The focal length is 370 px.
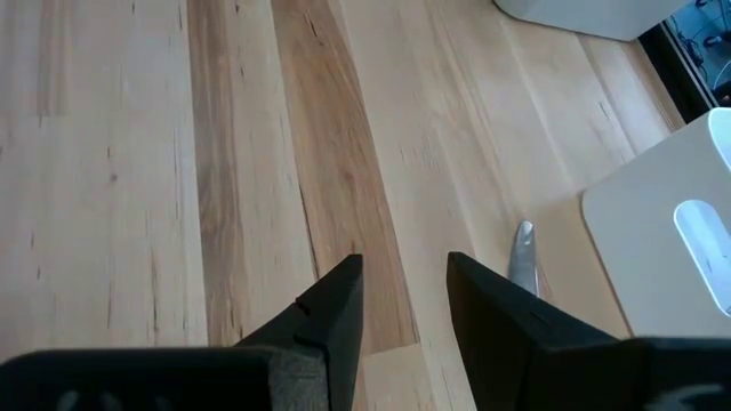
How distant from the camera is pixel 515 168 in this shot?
0.779ft

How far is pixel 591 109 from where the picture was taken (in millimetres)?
293

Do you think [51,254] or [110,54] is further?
[110,54]

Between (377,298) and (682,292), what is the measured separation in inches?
6.15

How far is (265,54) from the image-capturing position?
0.200m

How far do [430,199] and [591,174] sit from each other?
0.454 ft

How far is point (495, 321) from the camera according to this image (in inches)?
2.86

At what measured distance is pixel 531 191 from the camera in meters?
0.235

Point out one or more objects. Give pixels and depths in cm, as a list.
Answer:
- silver knife (522, 259): 21.2 cm

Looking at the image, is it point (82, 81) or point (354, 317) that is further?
point (82, 81)

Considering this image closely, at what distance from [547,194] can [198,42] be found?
22.1cm

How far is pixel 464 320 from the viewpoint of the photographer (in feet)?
0.293

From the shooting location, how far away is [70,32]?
166 millimetres

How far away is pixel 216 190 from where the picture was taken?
0.537ft

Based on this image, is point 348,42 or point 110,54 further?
point 348,42

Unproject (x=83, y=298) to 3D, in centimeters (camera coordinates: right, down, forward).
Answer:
(-10.3, 3.3, 13.2)

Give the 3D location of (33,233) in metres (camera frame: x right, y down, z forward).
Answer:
(-0.123, 0.010, 0.134)

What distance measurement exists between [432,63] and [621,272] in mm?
173
